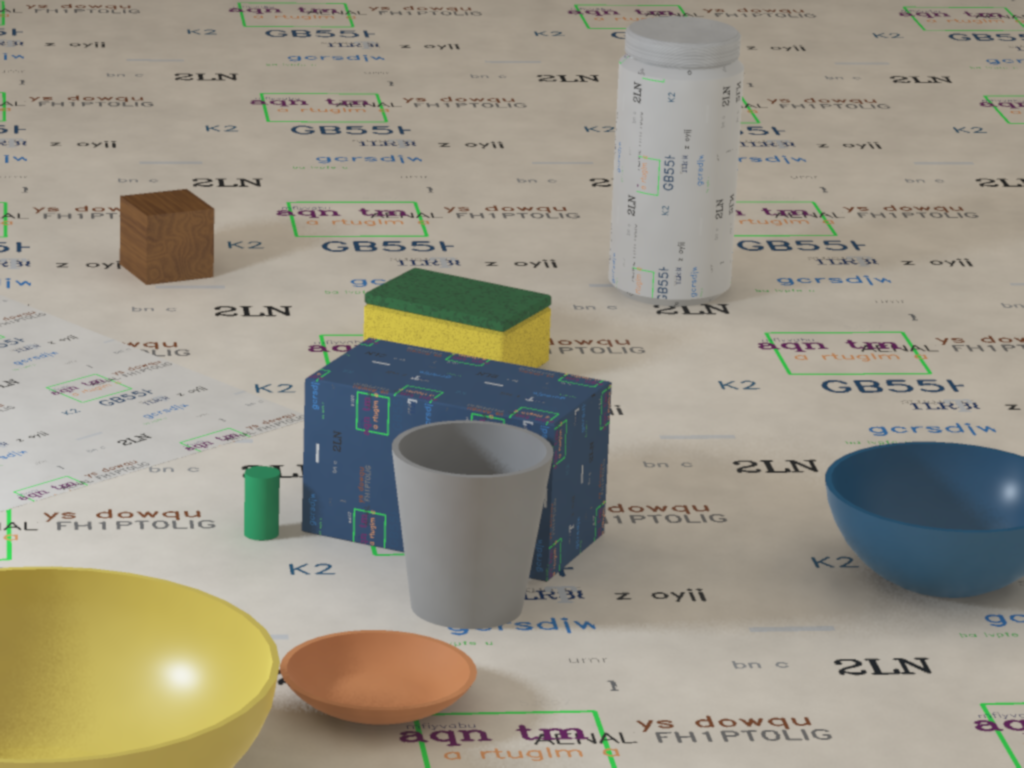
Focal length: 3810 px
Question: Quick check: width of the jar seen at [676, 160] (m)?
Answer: I'd say 0.07 metres.

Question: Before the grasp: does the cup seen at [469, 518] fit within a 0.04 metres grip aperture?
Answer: No

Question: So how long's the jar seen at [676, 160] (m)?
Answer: Roughly 0.16 metres.

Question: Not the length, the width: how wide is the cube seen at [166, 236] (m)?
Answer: About 0.05 metres across.

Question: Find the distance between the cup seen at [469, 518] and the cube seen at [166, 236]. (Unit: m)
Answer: ~0.52 metres

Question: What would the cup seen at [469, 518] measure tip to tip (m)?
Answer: Approximately 0.10 metres.

